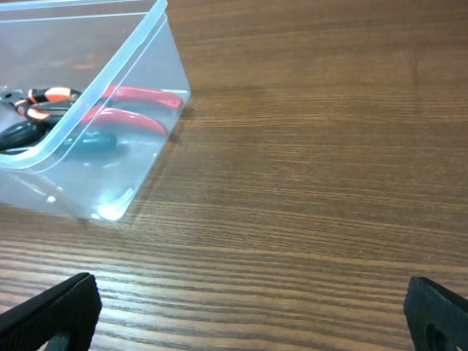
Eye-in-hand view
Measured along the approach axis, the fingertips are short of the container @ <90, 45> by 29.0 cm.
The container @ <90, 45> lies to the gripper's left.
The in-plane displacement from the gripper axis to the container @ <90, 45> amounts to 17.6 cm to the left and 5.7 cm up.
